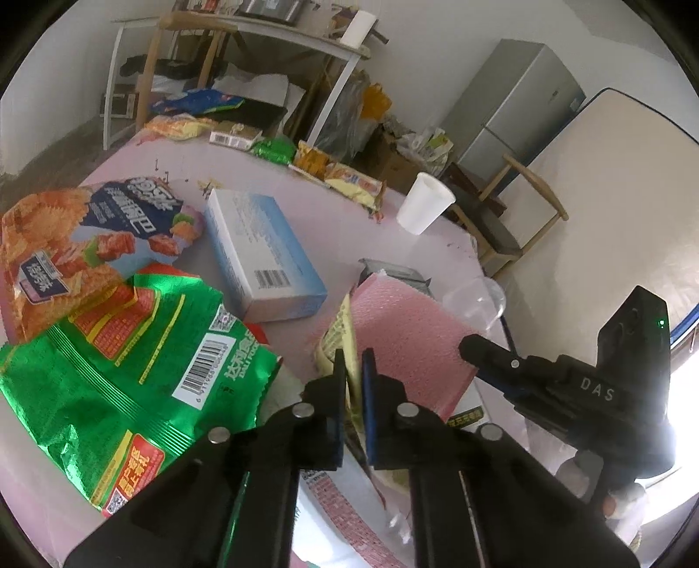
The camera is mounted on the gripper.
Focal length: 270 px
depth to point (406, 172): 147 cm
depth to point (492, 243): 84 cm
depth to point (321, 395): 9 cm
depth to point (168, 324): 13 cm
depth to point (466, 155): 150 cm
